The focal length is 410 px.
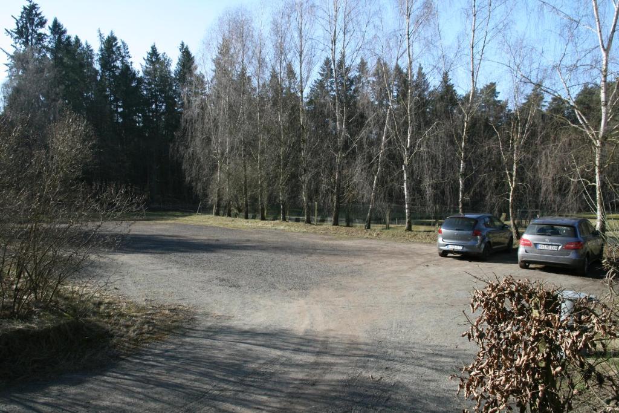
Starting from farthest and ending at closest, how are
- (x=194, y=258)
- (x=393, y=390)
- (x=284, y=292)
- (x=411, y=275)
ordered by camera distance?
(x=194, y=258) → (x=411, y=275) → (x=284, y=292) → (x=393, y=390)

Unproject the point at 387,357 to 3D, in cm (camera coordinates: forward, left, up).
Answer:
(556, -106, -205)

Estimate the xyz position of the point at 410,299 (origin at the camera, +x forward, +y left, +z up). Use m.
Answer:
(9.02, -2.21, -2.04)

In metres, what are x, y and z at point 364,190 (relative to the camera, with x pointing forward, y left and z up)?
(26.44, -3.56, 1.05)

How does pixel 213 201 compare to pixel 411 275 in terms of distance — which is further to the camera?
pixel 213 201

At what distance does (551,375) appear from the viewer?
2.76m

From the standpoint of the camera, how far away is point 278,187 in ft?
108

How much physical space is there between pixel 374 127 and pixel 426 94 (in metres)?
3.72

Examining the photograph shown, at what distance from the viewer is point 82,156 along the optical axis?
7562 mm

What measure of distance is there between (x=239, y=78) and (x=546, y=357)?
115ft

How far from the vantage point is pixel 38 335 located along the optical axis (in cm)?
531

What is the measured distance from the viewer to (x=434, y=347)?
599 cm

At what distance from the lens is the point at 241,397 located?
169 inches

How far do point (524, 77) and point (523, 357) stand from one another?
59.1ft

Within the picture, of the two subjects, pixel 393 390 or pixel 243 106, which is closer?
pixel 393 390

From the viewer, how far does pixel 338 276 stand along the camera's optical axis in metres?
11.8

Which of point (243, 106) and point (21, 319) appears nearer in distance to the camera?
point (21, 319)

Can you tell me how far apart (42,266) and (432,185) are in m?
24.6

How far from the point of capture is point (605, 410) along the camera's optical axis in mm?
2699

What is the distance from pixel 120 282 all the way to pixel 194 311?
3.21 meters

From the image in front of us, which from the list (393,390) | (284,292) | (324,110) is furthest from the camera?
(324,110)

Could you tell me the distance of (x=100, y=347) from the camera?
18.5 ft

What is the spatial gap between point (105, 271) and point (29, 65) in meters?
39.6
